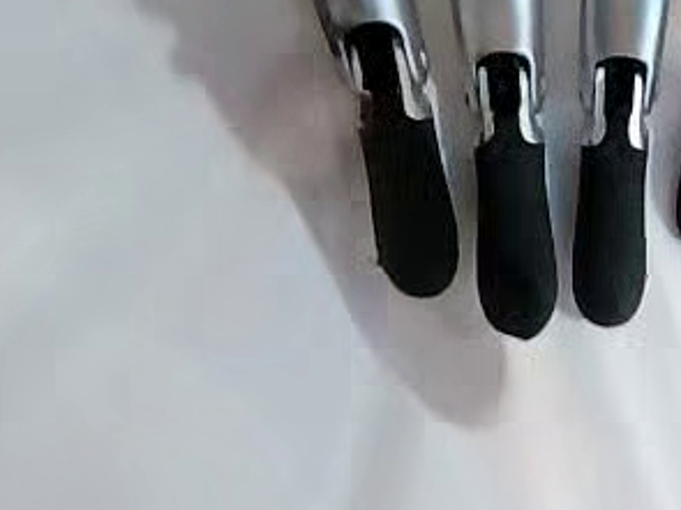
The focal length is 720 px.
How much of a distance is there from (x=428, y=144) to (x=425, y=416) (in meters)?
0.054

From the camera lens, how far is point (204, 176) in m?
0.145

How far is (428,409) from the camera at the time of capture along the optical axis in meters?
0.146

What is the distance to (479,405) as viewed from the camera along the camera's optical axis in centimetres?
14.6

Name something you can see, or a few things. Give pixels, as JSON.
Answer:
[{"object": "white sheet", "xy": [40, 448]}]

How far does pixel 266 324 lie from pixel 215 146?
0.113 ft

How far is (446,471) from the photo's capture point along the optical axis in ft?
0.476

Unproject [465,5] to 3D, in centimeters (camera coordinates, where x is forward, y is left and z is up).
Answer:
(12.8, -2.2, 4.4)

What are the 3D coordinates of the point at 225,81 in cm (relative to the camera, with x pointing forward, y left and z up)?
(14.6, 2.0, 3.2)

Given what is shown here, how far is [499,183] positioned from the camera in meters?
0.138

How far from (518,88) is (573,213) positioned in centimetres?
3.0

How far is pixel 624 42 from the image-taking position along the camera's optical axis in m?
0.126

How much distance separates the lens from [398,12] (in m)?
0.129

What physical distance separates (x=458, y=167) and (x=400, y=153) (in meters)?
0.016

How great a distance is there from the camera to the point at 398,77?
133 mm
